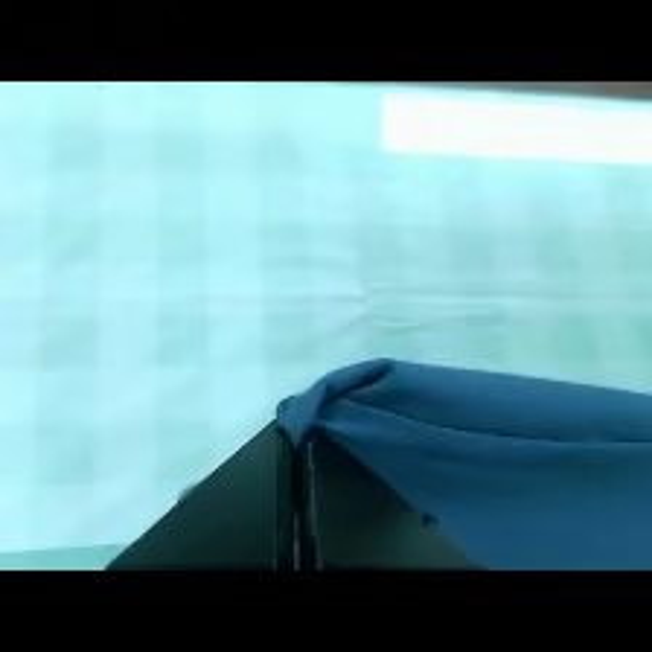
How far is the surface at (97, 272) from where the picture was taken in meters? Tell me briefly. Looks like 0.506 m.
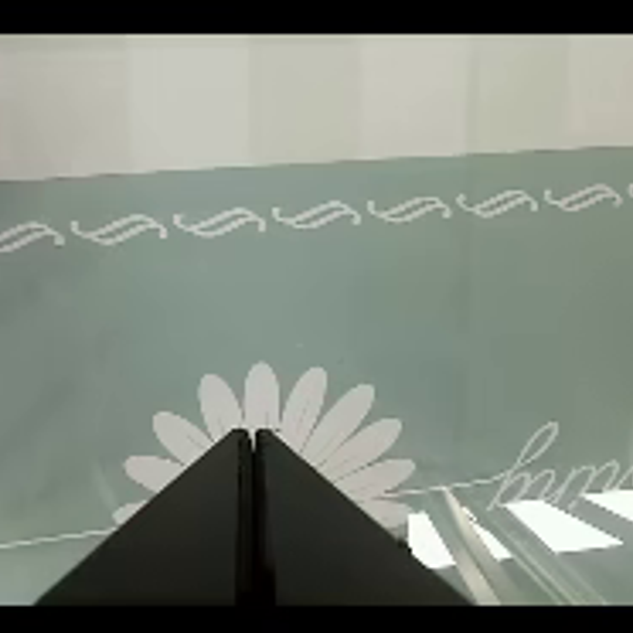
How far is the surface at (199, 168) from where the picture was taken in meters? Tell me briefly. Looks like 0.283 m.
